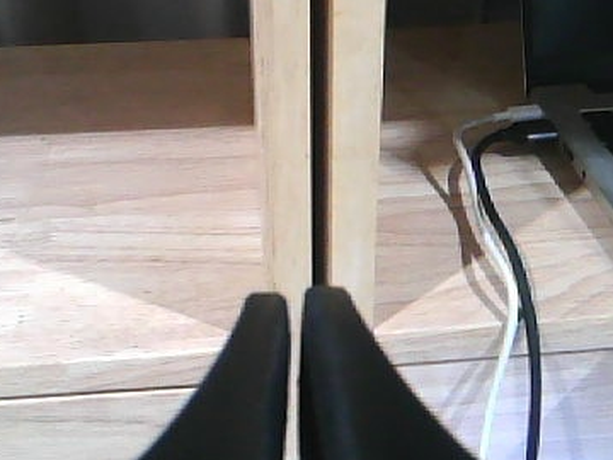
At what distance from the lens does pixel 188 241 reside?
386 millimetres

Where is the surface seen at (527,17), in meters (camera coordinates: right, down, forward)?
(0.125, -0.120, 0.469)

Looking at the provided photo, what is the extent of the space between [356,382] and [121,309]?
0.887 feet

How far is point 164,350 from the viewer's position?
331mm

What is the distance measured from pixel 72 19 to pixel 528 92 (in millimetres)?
372

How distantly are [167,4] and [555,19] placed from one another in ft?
1.055

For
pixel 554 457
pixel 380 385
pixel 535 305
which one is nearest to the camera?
pixel 380 385

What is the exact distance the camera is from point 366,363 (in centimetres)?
9.6

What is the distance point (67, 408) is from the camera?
1.120 ft

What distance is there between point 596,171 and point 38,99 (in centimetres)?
31.9

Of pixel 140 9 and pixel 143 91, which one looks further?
pixel 140 9

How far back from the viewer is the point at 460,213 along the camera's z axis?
0.405 m

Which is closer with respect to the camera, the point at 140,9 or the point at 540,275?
the point at 540,275

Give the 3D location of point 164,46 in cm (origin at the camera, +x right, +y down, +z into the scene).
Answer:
(-9.8, -12.6, 56.8)

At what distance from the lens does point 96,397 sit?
0.340 metres

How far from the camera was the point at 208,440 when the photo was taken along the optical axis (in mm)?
81

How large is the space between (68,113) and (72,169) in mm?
65

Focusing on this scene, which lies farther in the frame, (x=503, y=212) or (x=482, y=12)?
(x=482, y=12)

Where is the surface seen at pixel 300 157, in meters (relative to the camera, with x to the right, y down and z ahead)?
(-0.002, -0.024, 0.284)

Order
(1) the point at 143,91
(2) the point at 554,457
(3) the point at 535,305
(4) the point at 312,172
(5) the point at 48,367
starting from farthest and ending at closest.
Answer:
(1) the point at 143,91 → (2) the point at 554,457 → (3) the point at 535,305 → (5) the point at 48,367 → (4) the point at 312,172

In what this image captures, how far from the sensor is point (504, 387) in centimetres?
36.1

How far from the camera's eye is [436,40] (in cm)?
57.2

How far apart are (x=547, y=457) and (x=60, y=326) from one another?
0.731ft
